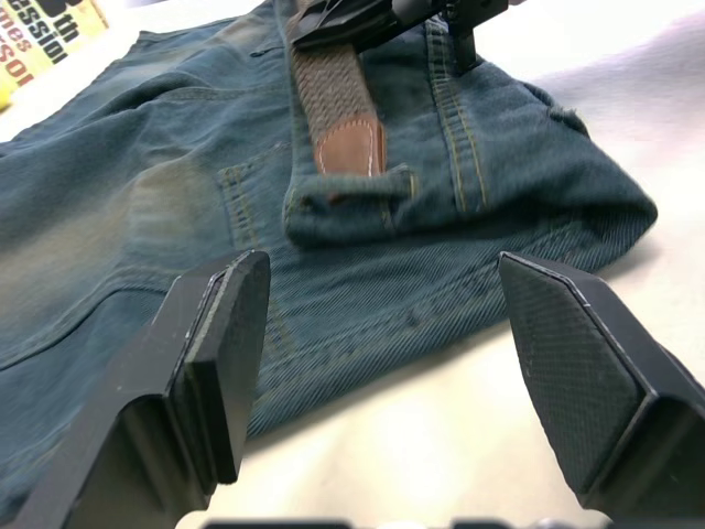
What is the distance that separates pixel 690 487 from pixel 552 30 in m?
0.30

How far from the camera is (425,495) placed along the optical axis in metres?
0.11

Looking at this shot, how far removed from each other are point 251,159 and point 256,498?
0.18m

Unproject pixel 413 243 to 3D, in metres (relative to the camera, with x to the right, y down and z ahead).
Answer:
(0.024, -0.007, 0.166)

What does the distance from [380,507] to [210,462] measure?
0.06 m

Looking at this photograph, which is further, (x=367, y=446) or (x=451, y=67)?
(x=451, y=67)

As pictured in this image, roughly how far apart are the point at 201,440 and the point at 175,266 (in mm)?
143

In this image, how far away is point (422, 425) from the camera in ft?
0.39

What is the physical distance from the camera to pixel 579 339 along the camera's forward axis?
6.7 cm

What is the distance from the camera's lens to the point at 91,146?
11.50 inches

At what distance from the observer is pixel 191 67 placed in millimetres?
342

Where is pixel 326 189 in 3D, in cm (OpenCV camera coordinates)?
(-1.0, -3.0, 17.6)

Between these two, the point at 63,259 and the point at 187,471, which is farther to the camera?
the point at 63,259

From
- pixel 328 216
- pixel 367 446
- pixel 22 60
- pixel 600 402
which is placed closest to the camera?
pixel 600 402

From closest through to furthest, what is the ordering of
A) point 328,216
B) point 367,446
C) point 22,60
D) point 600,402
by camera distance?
1. point 600,402
2. point 367,446
3. point 328,216
4. point 22,60

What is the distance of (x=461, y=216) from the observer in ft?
0.53

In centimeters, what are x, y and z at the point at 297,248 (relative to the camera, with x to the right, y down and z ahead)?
(-2.2, -0.6, 18.0)

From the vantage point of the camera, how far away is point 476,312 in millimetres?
138

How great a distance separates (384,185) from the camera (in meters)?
0.17

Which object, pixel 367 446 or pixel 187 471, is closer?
pixel 187 471

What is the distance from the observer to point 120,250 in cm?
21.1

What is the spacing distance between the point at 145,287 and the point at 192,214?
0.157 feet

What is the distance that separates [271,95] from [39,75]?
49.1cm
